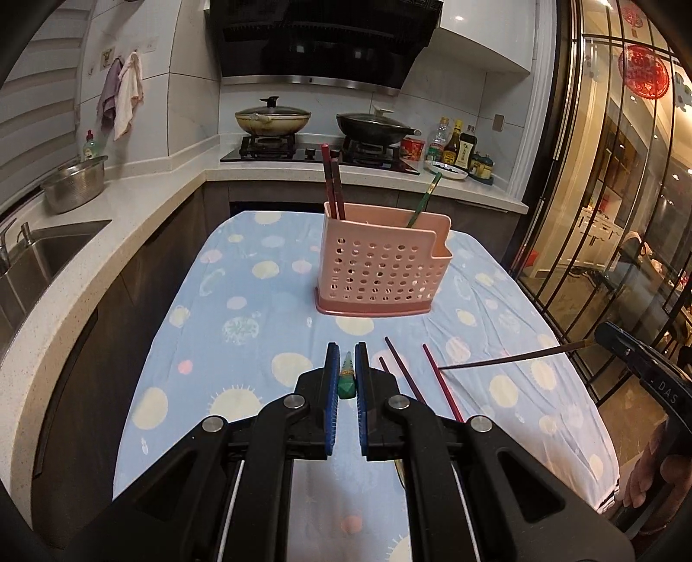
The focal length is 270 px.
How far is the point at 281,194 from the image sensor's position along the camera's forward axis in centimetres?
84.3

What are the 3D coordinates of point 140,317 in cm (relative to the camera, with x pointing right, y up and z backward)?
(-43.9, -7.9, -43.7)

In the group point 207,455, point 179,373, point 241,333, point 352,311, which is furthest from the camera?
point 352,311

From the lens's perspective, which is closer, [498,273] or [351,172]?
[498,273]

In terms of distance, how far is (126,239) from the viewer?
1.181 ft

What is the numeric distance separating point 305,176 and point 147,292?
58.5 cm

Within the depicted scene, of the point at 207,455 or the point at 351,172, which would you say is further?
the point at 351,172

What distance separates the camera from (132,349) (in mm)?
398

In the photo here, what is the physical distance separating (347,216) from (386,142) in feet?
2.728

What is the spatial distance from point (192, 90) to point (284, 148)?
0.484 m

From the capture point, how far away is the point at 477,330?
1.290ft

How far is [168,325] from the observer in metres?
0.306

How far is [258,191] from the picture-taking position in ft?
2.692

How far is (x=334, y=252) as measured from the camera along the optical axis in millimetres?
327

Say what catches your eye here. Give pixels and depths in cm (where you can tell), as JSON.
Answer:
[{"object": "worktop", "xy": [242, 328], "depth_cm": 33.1}, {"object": "brown chopstick", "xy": [510, 359]}, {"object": "pink basket", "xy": [380, 268], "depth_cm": 34.4}]

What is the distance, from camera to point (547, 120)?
77.1cm

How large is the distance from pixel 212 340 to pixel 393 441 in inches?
12.09

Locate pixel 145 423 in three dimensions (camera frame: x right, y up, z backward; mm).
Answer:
(-217, -154, -194)
